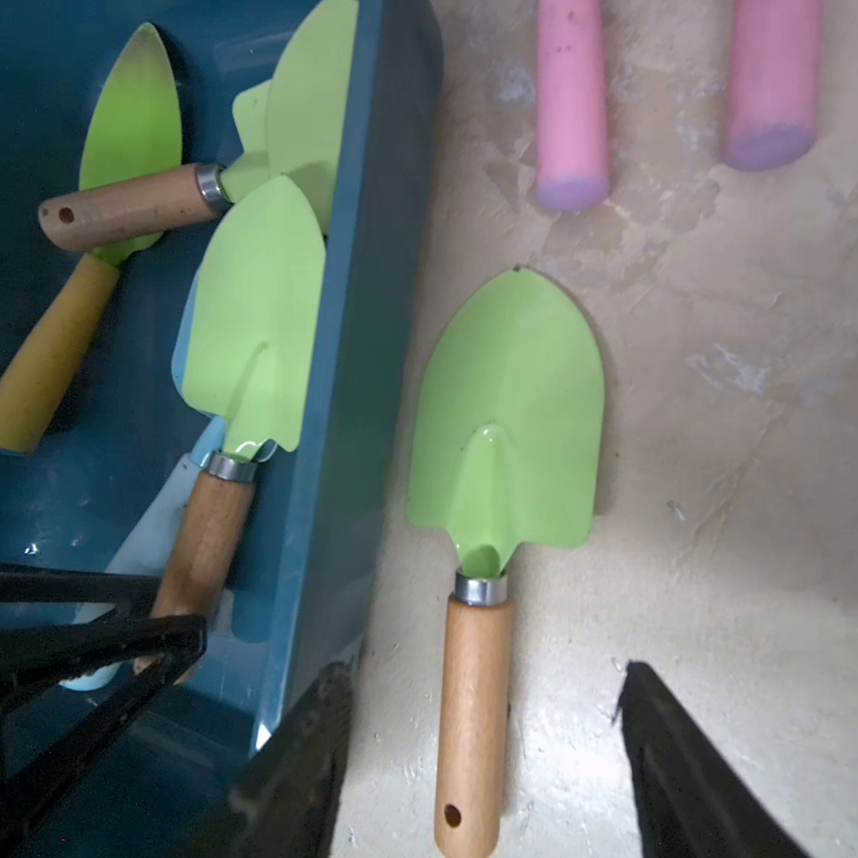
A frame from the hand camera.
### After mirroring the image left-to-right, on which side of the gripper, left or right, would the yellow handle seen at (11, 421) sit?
right

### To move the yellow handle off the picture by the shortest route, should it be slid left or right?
left

